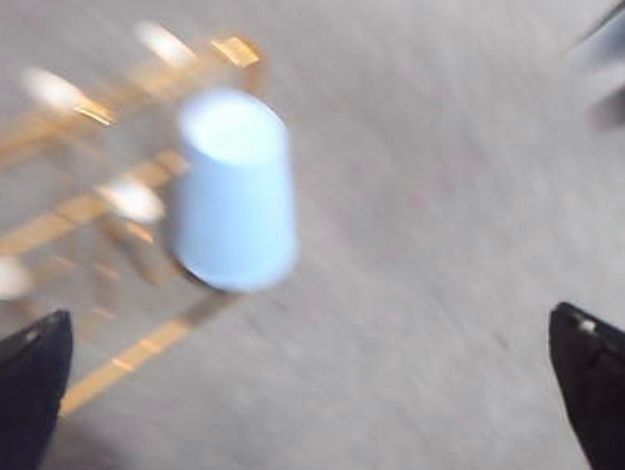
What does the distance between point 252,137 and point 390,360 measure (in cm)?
19.3

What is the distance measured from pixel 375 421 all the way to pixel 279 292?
11.4cm

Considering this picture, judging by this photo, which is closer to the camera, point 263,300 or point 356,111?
point 263,300

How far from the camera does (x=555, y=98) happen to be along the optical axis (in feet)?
2.318

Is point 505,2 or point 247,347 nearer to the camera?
point 247,347

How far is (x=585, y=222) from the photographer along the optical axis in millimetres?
618

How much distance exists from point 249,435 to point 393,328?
13.0cm

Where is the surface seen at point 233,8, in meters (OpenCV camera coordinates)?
(-0.080, -0.227, 0.718)

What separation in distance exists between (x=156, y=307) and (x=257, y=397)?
0.097 m

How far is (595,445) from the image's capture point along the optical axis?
0.387ft

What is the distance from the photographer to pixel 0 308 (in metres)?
0.500

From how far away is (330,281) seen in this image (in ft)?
1.804

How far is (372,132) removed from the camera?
2.121 feet

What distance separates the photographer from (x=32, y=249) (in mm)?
530

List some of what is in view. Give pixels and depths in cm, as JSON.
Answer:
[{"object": "rack", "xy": [145, 348], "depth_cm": 49.9}]

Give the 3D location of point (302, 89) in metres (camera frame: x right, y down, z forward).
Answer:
(-0.010, -0.135, 0.666)

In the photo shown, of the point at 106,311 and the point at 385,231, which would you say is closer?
the point at 106,311

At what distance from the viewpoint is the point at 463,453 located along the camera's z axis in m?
0.488
